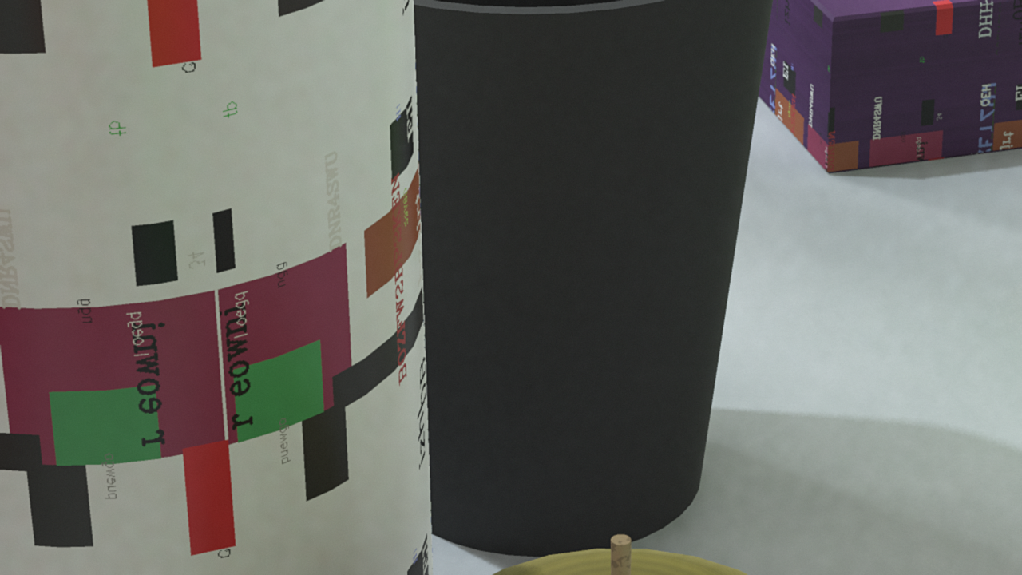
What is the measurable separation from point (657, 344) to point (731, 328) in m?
0.097

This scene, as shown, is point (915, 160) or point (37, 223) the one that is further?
point (915, 160)

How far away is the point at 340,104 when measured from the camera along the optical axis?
36.5 centimetres

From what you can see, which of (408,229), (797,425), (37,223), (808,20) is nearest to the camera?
(37,223)

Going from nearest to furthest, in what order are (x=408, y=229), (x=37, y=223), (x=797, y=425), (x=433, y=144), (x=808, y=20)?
(x=37, y=223)
(x=408, y=229)
(x=433, y=144)
(x=797, y=425)
(x=808, y=20)

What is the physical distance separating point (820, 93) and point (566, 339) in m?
0.185

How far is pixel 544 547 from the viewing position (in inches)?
19.96

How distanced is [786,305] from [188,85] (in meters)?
0.265

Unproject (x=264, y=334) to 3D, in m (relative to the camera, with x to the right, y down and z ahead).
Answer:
(-0.032, 0.006, 0.369)

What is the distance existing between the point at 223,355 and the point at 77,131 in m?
0.037

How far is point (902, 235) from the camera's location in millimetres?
623

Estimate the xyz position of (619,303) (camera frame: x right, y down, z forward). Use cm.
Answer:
(1.8, 0.3, 48.1)

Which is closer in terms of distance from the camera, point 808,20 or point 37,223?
point 37,223

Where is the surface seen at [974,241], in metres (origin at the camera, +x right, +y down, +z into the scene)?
(0.101, -0.010, 0.620)

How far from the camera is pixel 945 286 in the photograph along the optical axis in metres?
0.601

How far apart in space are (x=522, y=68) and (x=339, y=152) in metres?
0.091

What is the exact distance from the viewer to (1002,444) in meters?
0.541

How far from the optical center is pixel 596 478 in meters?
0.500

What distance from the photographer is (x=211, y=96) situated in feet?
1.151

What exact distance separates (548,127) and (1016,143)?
0.757 feet

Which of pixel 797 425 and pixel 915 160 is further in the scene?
pixel 915 160

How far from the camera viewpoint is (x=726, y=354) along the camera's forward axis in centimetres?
57.5

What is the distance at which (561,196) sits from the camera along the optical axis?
1.532 feet
